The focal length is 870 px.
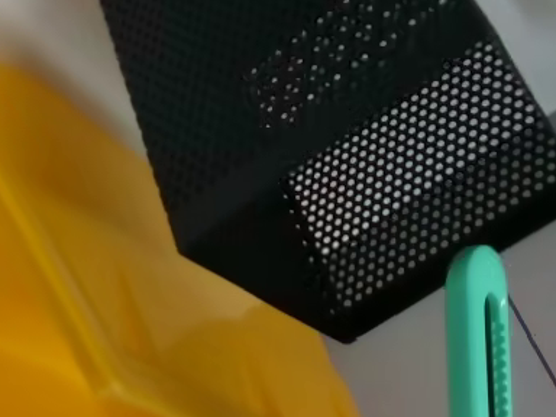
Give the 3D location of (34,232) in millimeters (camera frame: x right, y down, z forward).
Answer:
(-53, 5, 189)

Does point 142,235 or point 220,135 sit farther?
point 142,235

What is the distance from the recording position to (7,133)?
8.27 inches

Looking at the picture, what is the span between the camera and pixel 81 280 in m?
0.199

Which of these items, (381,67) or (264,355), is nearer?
(381,67)

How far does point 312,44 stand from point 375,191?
72 mm

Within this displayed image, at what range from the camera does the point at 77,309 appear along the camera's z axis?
186 millimetres

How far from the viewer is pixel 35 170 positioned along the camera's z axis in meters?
0.214

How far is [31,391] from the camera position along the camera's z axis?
1.182 feet

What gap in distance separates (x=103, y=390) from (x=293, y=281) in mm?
53

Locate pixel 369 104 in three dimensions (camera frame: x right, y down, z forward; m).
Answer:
(0.016, -0.018, 0.154)

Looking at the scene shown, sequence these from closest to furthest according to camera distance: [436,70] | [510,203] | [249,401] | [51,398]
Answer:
[436,70]
[510,203]
[249,401]
[51,398]

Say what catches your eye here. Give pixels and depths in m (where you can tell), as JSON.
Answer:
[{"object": "pen holder", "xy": [329, 104], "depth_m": 0.159}, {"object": "art knife", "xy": [479, 409]}, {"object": "yellow bin", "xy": [10, 409], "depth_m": 0.345}]

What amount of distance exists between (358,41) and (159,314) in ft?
0.327

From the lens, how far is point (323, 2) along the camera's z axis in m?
0.170

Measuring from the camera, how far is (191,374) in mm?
221

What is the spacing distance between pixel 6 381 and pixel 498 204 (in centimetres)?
22.5

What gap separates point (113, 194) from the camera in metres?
0.254
